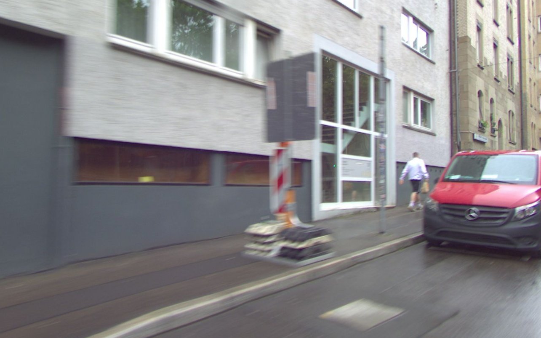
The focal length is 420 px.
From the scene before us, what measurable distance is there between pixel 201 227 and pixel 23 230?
10.5ft

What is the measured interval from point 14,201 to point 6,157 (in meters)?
0.55

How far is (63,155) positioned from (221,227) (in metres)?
3.44

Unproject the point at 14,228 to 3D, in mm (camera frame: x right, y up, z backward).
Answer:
(-3241, -736, -4955)

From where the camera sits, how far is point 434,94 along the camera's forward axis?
688 inches

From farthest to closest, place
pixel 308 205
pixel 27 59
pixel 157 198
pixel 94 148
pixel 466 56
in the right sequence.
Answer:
pixel 466 56 → pixel 308 205 → pixel 157 198 → pixel 94 148 → pixel 27 59

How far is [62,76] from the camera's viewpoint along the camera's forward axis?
548 cm

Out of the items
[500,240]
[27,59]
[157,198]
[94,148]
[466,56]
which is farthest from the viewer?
[466,56]

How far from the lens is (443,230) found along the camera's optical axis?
7.72 metres

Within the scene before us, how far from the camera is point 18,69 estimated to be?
5.02 metres

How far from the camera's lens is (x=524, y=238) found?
23.7 ft

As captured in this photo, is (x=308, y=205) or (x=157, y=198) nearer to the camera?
(x=157, y=198)

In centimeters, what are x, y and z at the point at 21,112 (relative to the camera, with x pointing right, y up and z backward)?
(-323, 71, -503)

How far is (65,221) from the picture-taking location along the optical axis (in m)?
5.49

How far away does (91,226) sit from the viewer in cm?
590

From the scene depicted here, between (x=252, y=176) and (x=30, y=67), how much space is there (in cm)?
534

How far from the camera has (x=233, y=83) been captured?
829cm

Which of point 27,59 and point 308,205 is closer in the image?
point 27,59

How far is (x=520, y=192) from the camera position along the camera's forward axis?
753 cm

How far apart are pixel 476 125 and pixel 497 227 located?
16510 mm

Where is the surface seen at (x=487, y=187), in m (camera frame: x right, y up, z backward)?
(3.71, -0.31, -7.81)

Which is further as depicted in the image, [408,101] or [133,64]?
[408,101]

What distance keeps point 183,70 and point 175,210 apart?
2377 mm
